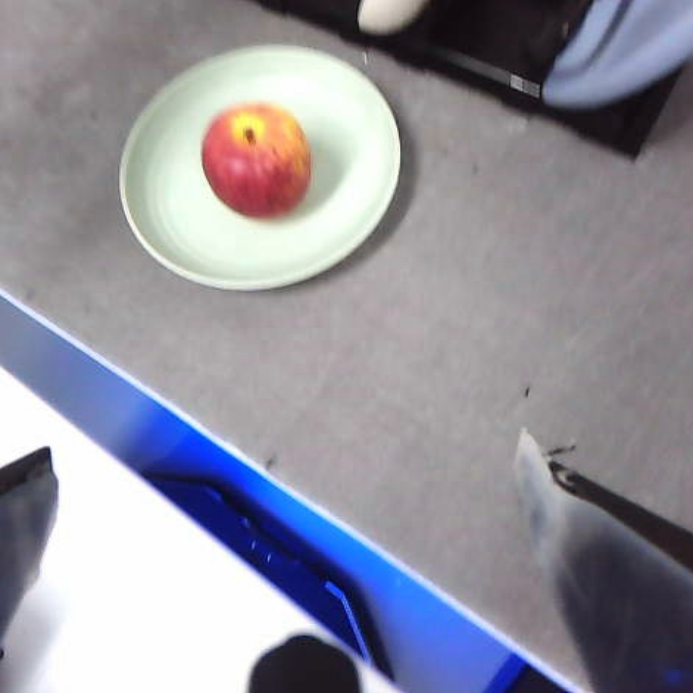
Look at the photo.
- To get the green plate at (212, 244) centred in the shot as soon as possible, should the camera turn left or right?
- Left
- To photograph it on a seamless paper sweep, which of the apple or the green plate at (212, 244) would need the shorter sheet?
- The apple
- If the apple and the green plate at (212, 244) were moved into a crowded drawer, which would need the smaller clear patch, the green plate at (212, 244) or the apple?
- The apple
